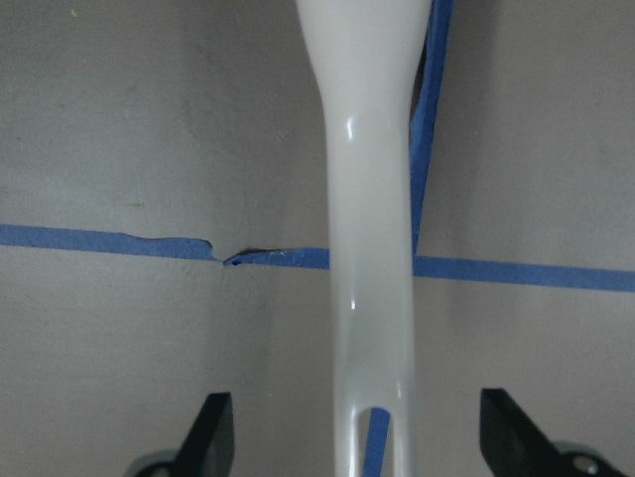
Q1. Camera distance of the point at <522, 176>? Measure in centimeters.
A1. 18.6 centimeters

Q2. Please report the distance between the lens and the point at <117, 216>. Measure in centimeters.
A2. 19.9 centimeters

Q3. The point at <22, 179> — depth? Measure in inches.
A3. 7.7 inches

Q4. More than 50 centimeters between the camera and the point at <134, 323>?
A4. nope

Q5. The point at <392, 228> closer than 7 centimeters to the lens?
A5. nope

